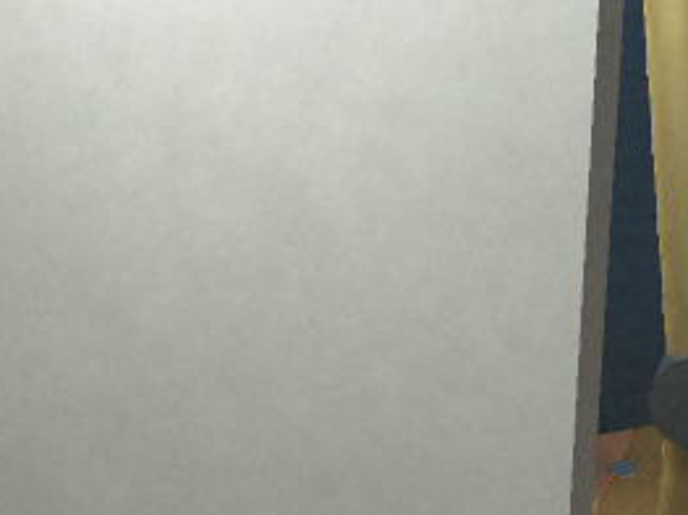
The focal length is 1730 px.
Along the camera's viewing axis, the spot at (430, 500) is 816 millimetres out.
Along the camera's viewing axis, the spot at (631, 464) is 1397 millimetres out.
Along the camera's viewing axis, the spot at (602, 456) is 1414 millimetres out.
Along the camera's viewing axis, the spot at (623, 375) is 1437 millimetres out.
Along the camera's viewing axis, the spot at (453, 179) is 752 millimetres out.
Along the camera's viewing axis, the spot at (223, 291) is 865 millimetres out.
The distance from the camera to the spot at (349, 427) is 836 millimetres.
